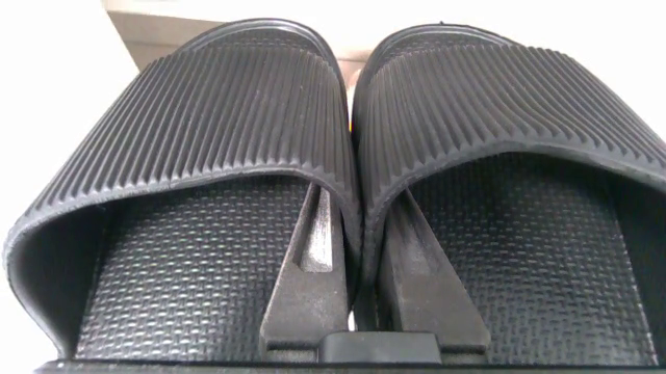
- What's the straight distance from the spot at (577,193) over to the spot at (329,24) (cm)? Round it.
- Around 23 centimeters, point to point.
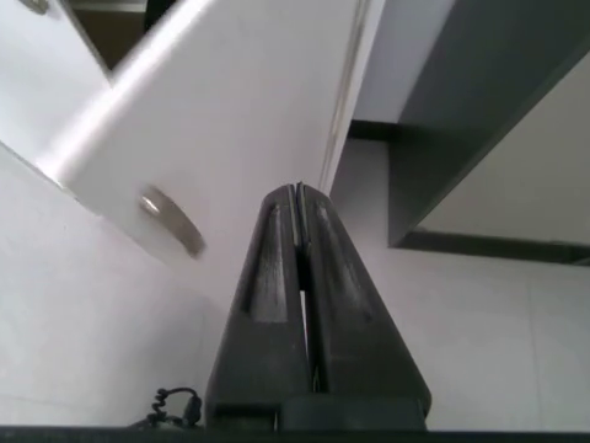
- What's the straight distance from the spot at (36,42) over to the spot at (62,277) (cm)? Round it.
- Around 75 centimeters, point to point.
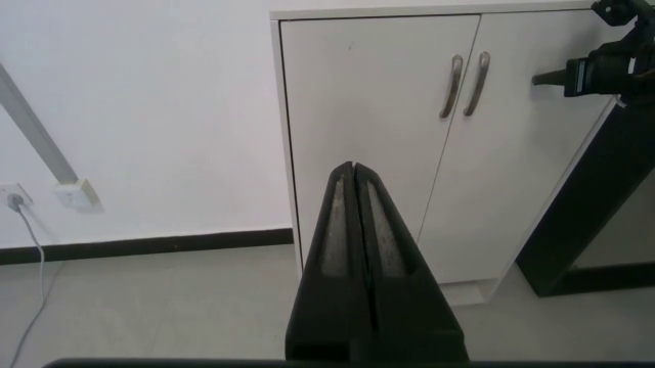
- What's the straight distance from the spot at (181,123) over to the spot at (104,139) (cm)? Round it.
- Around 21 centimeters, point to point.
